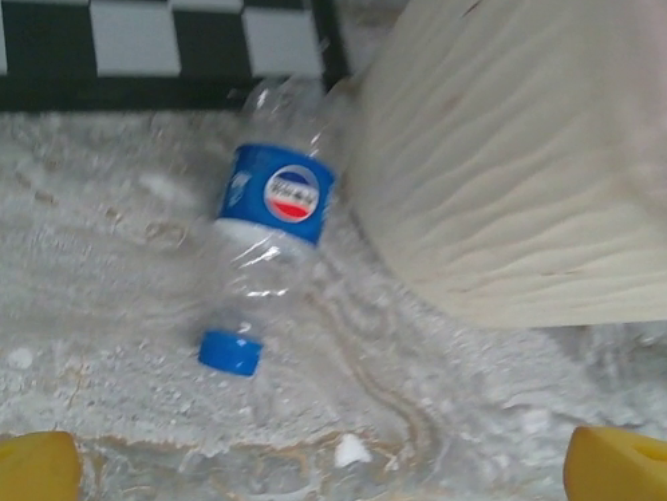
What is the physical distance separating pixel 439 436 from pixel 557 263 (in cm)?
15.1

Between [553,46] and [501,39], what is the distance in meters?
0.026

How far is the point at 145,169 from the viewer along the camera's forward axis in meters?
0.291

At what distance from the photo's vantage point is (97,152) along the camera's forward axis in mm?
283

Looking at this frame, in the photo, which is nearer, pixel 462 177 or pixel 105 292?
pixel 462 177

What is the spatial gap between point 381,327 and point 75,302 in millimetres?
172

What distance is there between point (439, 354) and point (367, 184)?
0.383ft

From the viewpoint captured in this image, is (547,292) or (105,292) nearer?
(547,292)

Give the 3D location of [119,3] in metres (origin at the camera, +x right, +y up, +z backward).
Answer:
(-0.110, 0.127, -0.267)

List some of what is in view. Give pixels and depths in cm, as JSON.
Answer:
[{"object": "checkerboard mat", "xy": [91, 6], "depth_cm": 26.1}]

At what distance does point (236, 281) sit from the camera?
25.5 centimetres

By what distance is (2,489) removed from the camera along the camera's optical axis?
7.0 centimetres

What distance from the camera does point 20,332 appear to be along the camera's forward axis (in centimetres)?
24.8

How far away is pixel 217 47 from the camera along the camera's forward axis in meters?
0.282

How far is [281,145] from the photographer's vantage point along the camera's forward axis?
0.262 meters

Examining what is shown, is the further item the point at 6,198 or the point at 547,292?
the point at 6,198

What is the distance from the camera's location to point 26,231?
0.260m

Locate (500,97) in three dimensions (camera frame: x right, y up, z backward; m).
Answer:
(0.061, 0.056, -0.195)
